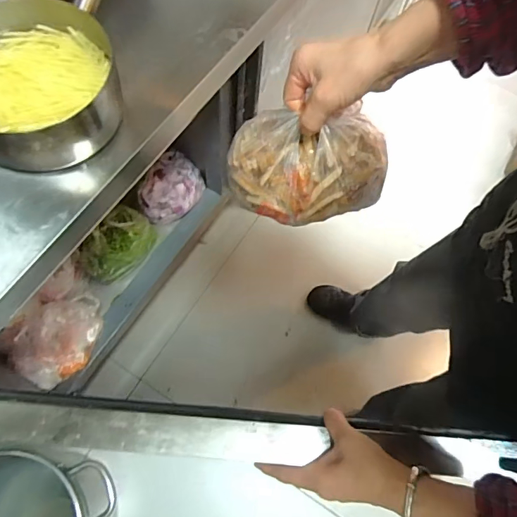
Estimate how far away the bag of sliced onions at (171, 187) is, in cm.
110.5
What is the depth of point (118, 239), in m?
0.979
